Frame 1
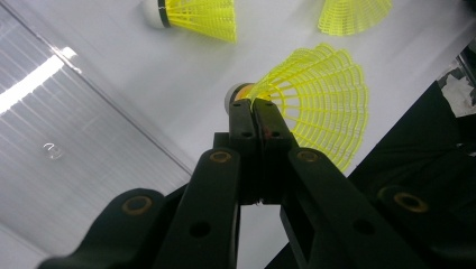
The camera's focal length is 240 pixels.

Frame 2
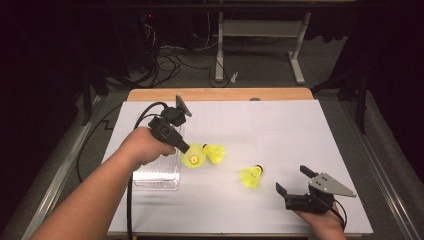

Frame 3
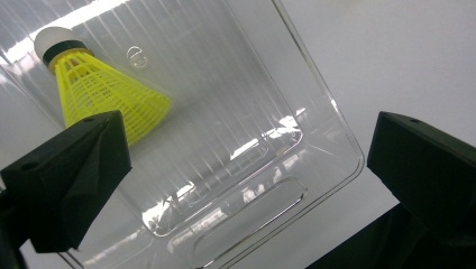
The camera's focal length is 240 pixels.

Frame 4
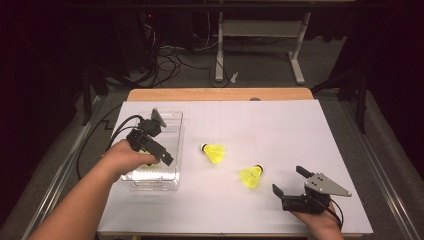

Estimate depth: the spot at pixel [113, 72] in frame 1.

21.8 centimetres or so.

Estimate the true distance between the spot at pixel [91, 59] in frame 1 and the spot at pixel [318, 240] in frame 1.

Roughly 23.2 centimetres in a straight line.

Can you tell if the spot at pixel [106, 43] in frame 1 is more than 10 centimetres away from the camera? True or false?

true

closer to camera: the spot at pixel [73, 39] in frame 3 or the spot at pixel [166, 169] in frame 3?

The spot at pixel [73, 39] in frame 3, it seems.

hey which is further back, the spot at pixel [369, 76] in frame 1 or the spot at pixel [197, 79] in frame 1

I'd go with the spot at pixel [369, 76] in frame 1.

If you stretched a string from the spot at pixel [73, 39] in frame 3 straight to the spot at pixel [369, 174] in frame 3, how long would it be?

I get 25.7 centimetres.

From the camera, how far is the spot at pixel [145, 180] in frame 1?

It's 23.4 centimetres away.

